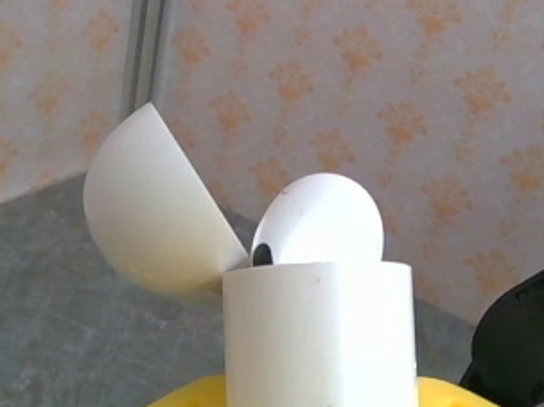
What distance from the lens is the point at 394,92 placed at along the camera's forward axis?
2.462ft

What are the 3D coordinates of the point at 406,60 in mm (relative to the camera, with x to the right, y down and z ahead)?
(143, -152, 732)

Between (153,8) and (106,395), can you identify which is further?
(153,8)

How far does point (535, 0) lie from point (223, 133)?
1.320 feet

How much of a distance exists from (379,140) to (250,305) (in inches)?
28.21

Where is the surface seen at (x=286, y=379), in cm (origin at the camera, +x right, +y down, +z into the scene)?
(0.2, 1.7, 7.1)

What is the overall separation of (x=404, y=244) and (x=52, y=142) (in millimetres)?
423

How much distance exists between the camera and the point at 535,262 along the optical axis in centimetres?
72.7

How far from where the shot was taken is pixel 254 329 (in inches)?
2.90

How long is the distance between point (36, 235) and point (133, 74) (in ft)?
0.865

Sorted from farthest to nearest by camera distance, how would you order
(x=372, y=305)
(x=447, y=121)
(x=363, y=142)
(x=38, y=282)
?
(x=363, y=142), (x=447, y=121), (x=38, y=282), (x=372, y=305)

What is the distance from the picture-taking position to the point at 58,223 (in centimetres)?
74.7

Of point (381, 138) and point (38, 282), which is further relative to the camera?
point (381, 138)

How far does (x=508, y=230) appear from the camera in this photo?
0.732m

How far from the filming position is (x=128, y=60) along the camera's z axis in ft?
2.892

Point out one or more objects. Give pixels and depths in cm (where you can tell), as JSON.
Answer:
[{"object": "seated earbud", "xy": [320, 219]}, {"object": "charging case", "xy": [315, 348], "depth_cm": 7.1}]

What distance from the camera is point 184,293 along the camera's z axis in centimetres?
9.2

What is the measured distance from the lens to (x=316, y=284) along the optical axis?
7.1cm
